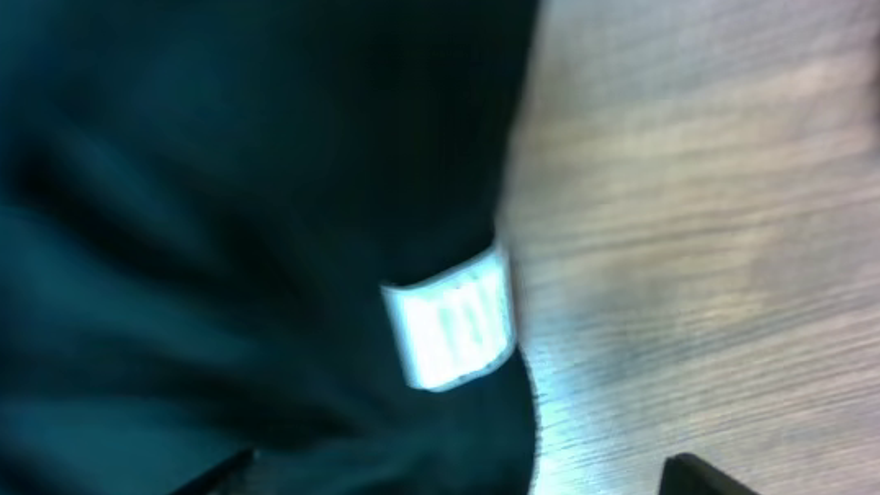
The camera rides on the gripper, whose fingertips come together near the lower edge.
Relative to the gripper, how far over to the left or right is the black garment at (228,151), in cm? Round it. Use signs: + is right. -6
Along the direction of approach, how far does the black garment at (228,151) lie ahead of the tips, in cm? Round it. 6
